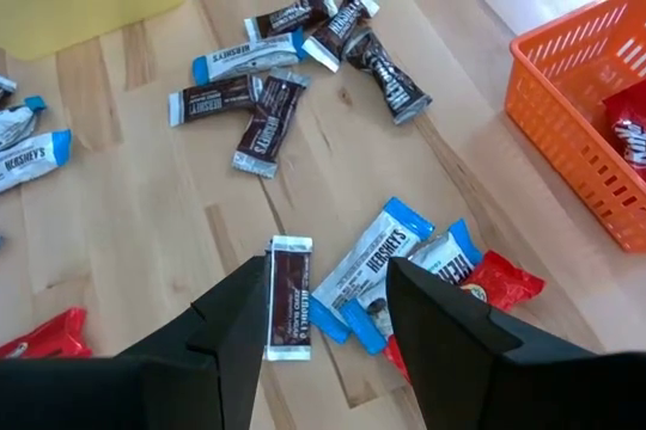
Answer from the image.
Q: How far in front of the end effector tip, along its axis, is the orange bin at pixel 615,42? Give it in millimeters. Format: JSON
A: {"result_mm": 198}
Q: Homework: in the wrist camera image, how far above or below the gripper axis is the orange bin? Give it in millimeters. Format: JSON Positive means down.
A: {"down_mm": -74}
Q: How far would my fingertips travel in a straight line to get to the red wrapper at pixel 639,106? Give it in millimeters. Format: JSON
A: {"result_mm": 254}
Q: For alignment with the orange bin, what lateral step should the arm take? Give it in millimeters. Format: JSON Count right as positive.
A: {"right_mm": 210}
